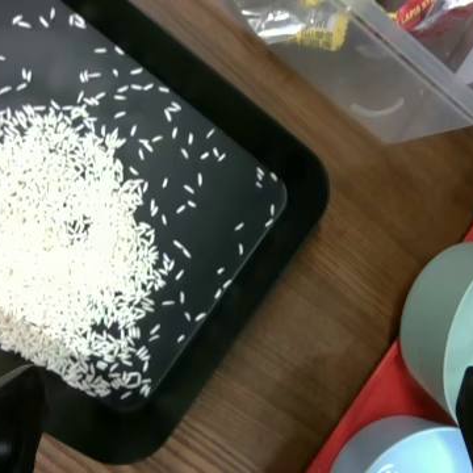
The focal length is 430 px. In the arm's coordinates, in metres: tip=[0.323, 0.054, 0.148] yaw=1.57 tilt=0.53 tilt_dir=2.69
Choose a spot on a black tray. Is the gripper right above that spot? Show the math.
Black tray: at (116, 434)
Going straight down, the gripper lands at: (186, 300)
Offset right in the image ≈ -0.038 m
Offset up in the image ≈ -0.068 m
Image right, in the arm's axes = (cos(yaw), sin(yaw)) = (cos(1.57), sin(1.57)) = (0.001, 1.000)
Image up, in the arm's axes = (-sin(yaw), cos(yaw)) = (-1.000, 0.001)
Move = offset right × image right + offset up × image up = -0.038 × (0.001, 1.000) + (-0.068) × (-1.000, 0.001) = (0.068, -0.038) m
Target = tip + move = (0.323, 0.054) + (0.068, -0.038) = (0.391, 0.016) m
Distance to move = √(0.068² + (-0.038)²) = 0.078 m
Lined up (within 0.02 m)? 0.078 ≥ 0.02, so no
